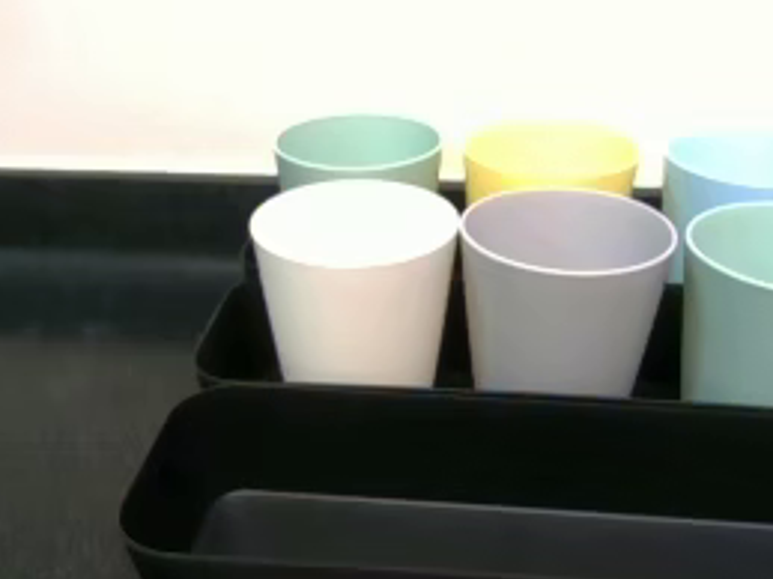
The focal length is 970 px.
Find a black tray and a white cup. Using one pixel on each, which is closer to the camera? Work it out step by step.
Black tray: at (568, 535), depth ≈ 35.1 cm
White cup: at (356, 237), depth ≈ 41.5 cm
Depths: 35.1 < 41.5
Closer: black tray
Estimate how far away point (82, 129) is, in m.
0.586
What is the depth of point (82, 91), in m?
0.574
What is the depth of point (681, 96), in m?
0.544
